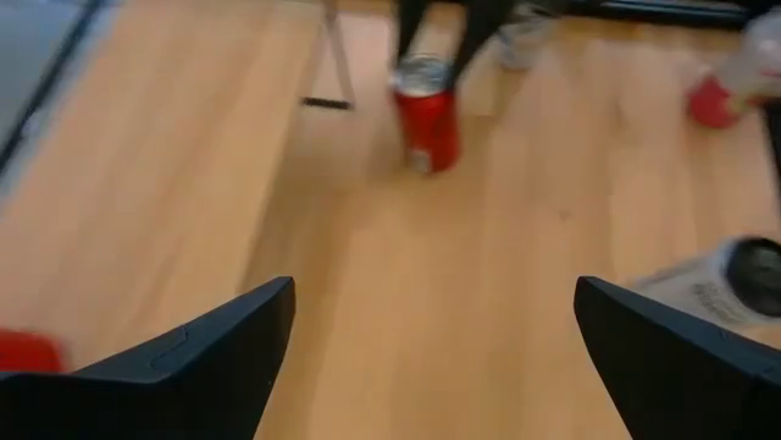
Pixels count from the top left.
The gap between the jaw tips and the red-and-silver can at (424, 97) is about 27.6 cm.
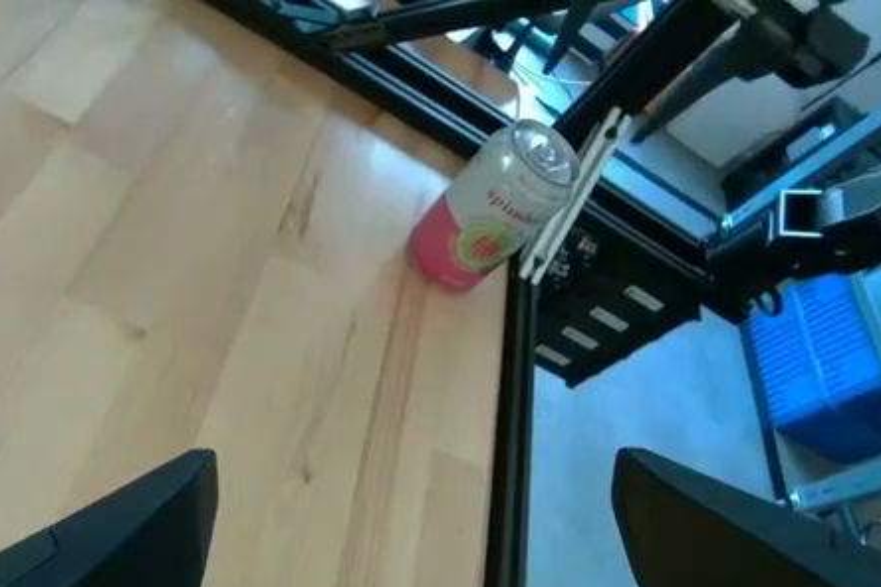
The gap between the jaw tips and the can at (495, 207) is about 33.7 cm.
